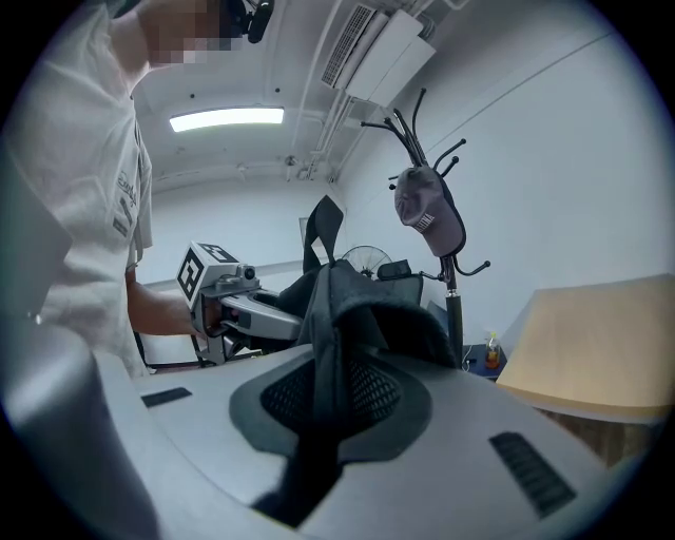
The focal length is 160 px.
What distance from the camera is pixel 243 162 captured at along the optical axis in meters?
2.013

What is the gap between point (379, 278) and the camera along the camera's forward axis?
161.8 centimetres

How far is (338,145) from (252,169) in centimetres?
144.3

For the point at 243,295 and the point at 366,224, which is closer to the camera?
the point at 243,295

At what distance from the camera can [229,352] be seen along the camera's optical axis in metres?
0.166

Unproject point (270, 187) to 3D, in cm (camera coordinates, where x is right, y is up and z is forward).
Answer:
(-120.3, 139.3, 251.0)

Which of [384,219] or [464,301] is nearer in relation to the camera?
[464,301]

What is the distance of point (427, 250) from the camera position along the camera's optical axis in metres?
1.516

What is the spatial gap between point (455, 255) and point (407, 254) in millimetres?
1379

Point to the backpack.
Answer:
(338, 317)

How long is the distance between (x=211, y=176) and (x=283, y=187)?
1.260 m

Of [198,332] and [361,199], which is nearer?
[198,332]

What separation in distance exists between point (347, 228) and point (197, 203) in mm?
2657

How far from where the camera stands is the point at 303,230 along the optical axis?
8.807 feet

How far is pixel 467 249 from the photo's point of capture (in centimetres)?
113.4

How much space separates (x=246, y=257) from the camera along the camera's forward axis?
7.476ft

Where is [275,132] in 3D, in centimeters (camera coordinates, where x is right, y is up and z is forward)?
(-86.1, 182.9, 171.0)

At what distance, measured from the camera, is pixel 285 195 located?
8.551 ft
